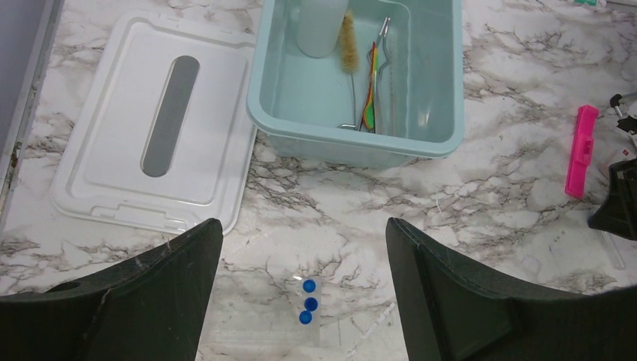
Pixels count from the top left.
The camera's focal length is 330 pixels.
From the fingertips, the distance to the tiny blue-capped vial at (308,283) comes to 19.5cm.
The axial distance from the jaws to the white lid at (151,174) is 18.0cm.
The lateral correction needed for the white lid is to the left.
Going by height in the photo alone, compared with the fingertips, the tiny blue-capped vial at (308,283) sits lower.
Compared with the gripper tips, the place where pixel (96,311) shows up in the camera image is lower.
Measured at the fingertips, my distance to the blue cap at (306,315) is 20.3cm.
